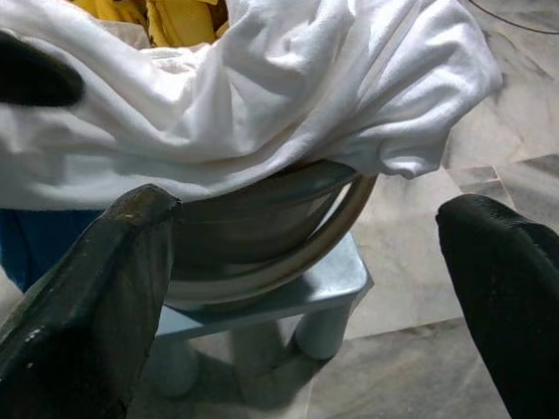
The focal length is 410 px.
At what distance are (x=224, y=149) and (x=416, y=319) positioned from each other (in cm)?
70.6

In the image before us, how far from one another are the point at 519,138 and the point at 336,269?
0.84 m

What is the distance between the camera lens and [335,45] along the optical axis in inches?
7.04

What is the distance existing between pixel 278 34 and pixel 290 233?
0.17 meters

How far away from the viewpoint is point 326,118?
0.623 ft

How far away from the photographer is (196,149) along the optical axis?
0.598 ft

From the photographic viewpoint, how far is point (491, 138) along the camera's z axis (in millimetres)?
1060

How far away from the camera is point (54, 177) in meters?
0.19

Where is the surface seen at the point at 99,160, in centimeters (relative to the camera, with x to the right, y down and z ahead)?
(-8.3, -2.3, 18.7)

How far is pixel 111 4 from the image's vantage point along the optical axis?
245 millimetres

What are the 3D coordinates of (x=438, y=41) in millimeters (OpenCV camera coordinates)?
(81, -85, 205)

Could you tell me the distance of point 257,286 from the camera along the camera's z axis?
33.1 cm

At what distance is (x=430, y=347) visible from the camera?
0.76 m

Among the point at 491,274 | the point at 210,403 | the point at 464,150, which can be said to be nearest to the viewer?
the point at 491,274

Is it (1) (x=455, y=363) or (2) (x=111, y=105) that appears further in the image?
(1) (x=455, y=363)

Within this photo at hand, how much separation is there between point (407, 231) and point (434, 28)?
71.8cm

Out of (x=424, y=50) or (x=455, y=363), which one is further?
(x=455, y=363)
